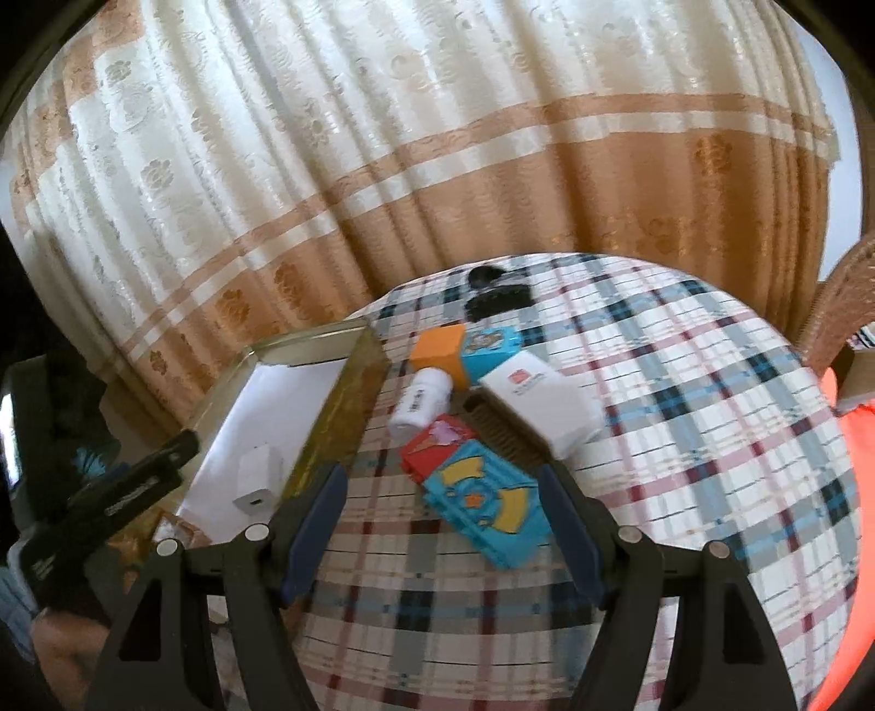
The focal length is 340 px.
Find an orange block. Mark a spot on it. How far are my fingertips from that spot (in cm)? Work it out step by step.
Where the fingertips would meet: at (444, 469), depth ~ 12.9 cm
Orange block: at (438, 347), depth ~ 25.4 cm
Ahead = object depth - fingertip depth = 25.4 - 12.9 = 12.5 cm
Right of the fingertips ~ -0.3 cm
Down from the fingertips ~ -5.9 cm
Distance = sqrt(ahead**2 + right**2 + down**2) = sqrt(12.5**2 + (-0.3)**2 + (-5.9)**2) = 13.8 cm
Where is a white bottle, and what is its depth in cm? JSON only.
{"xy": [424, 401], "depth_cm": 22.3}
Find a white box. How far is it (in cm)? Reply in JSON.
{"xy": [560, 411], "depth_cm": 18.4}
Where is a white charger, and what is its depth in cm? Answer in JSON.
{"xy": [260, 475], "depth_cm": 22.9}
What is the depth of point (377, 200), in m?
0.420
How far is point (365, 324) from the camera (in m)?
0.314
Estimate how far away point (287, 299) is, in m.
0.514
